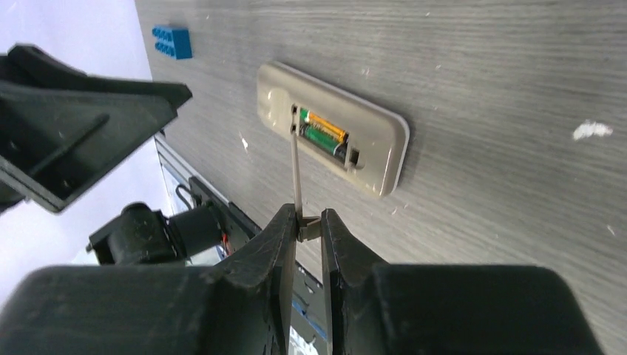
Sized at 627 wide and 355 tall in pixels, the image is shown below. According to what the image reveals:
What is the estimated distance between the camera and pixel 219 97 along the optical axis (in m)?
0.348

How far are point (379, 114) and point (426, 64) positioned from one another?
0.032m

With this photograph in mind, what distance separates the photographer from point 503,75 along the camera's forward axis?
0.127 meters

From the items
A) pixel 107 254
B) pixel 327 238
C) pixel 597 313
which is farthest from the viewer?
pixel 107 254

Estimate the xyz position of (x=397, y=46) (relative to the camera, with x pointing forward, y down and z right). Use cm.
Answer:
(16.0, -6.6, 4.1)

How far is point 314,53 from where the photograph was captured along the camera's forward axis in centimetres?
20.9

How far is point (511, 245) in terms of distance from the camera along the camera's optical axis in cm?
14.6

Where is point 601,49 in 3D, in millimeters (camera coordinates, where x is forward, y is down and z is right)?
(103, -42, 93)

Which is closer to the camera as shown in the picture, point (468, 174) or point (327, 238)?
point (327, 238)

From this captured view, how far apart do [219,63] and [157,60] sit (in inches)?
8.89

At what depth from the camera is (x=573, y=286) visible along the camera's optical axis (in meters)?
0.131

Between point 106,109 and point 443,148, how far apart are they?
0.183m

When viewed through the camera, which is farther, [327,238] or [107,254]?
[107,254]

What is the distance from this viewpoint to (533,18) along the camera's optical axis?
11.4 cm

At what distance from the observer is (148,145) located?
668mm

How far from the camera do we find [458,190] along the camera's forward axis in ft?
0.520

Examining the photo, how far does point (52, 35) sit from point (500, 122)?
0.642 metres
